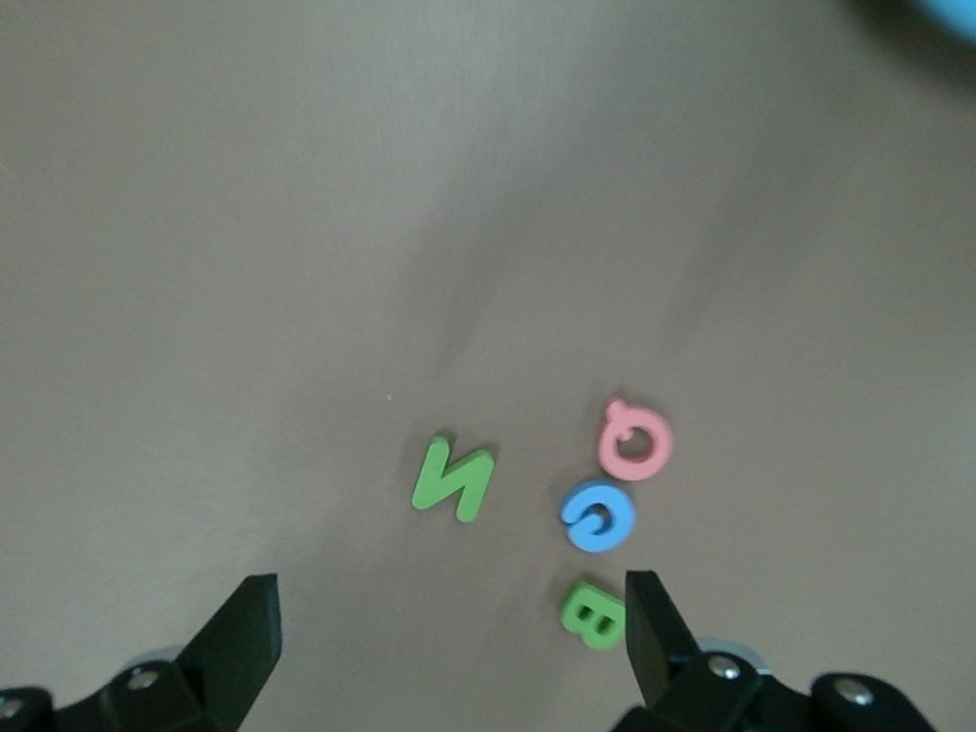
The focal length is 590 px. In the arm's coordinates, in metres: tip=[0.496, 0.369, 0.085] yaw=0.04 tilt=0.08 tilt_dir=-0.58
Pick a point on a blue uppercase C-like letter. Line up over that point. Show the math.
Blue uppercase C-like letter: at (595, 532)
Going straight down, the gripper lands at: (450, 469)
Offset right in the picture ≈ 0.065 m
Offset up in the picture ≈ -0.033 m
Picture right, in the arm's axes = (cos(yaw), sin(yaw)) = (cos(0.04), sin(0.04)) = (0.999, 0.040)
Picture up, in the arm's axes = (-sin(yaw), cos(yaw)) = (-0.040, 0.999)
Move = offset right × picture right + offset up × picture up = 0.065 × (0.999, 0.040) + (-0.033) × (-0.040, 0.999) = (0.066, -0.030) m
Target = tip + move = (0.496, 0.369) + (0.066, -0.030) = (0.562, 0.339) m
Length of the move = √(0.066² + (-0.030)²) = 0.072 m
Lined up before moving (within 0.02 m)? 0.072 ≥ 0.02, so no
